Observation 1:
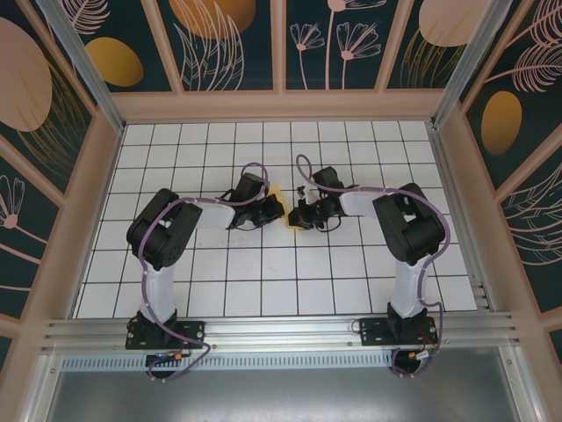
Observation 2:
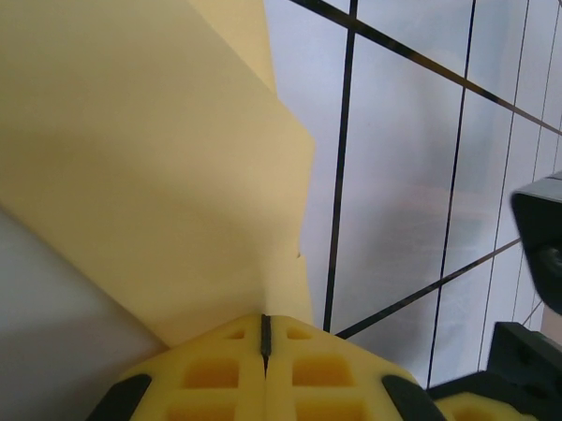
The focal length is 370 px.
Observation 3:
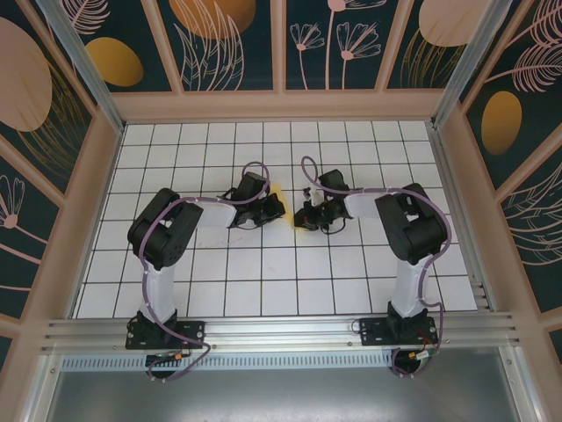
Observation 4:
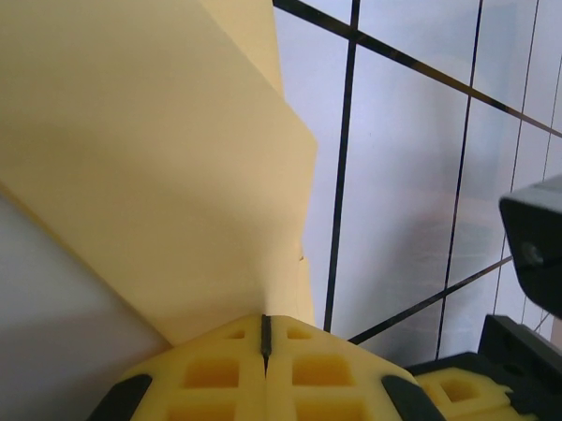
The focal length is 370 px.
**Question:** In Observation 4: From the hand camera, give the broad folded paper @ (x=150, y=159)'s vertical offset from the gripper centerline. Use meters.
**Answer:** 0.048 up

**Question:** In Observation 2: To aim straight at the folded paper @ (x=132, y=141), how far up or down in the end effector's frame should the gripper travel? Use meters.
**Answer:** 0.052 up

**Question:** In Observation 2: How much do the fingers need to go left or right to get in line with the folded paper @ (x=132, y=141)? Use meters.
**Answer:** 0.024 left

